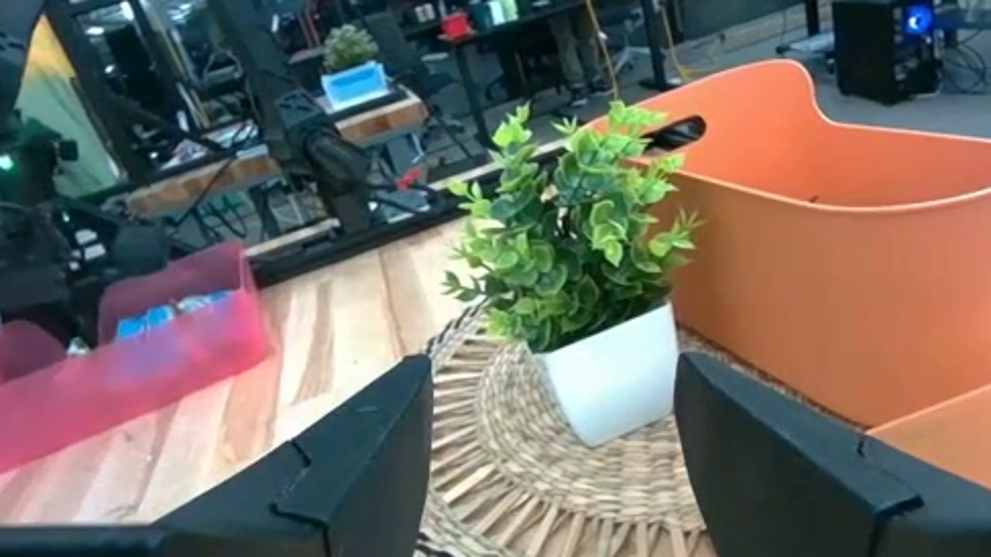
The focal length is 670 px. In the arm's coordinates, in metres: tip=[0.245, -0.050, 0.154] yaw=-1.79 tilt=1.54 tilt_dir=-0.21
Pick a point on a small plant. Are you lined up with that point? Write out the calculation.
Small plant: pixel (585, 242)
Going straight down, the gripper lands: below the picture
Offset right in the picture ≈ 0.011 m
Offset up in the picture ≈ 0.177 m
Picture right, in the arm's axes = (cos(yaw), sin(yaw)) = (cos(-1.79), sin(-1.79)) = (-0.217, -0.976)
Picture up, in the arm's axes = (-sin(yaw), cos(yaw)) = (0.976, -0.217)
Move = offset right × picture right + offset up × picture up = 0.011 × (-0.217, -0.976) + 0.177 × (0.976, -0.217) = (0.170, -0.049) m
New position = tip + move = (0.245, -0.050) + (0.170, -0.049) = (0.415, -0.099) m
Distance to move = √(0.170² + (-0.049)²) = 0.177 m
Lined up (within 0.02 m)? 0.177 ≥ 0.02, so no
